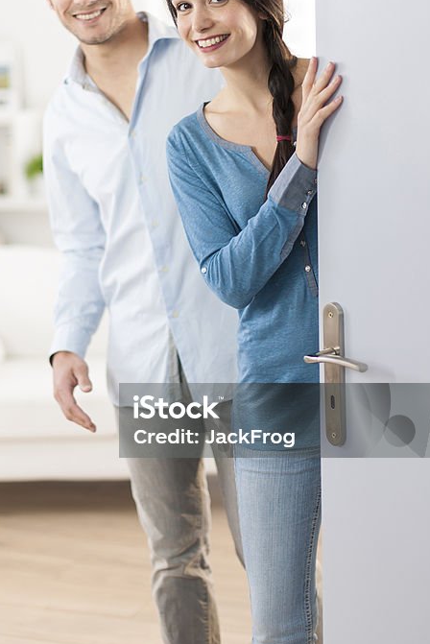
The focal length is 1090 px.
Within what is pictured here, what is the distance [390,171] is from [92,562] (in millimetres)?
2039

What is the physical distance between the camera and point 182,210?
1758 mm

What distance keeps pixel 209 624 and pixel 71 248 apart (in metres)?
0.80

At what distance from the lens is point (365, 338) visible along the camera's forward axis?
162cm

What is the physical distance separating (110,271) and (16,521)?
1.67 meters

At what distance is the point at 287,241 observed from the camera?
163 cm

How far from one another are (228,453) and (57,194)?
623 mm

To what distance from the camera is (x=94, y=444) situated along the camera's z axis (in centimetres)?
347

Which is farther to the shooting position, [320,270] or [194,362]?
[194,362]

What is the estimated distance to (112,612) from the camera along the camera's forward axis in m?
2.96

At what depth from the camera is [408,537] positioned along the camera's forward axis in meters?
1.65

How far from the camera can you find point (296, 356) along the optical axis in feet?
5.66

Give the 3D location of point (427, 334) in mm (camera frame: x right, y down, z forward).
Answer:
(301, 17, 1561)

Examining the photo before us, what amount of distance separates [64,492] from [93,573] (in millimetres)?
641

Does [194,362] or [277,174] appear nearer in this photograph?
[277,174]

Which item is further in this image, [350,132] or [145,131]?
[145,131]

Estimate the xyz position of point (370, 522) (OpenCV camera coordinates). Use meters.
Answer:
(0.24, 0.30, 1.68)

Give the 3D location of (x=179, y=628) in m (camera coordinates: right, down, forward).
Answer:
(-0.07, 0.60, 2.19)

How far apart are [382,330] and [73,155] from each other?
80cm

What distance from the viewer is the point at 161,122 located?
78.8 inches

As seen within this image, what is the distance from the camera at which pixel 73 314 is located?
220 centimetres
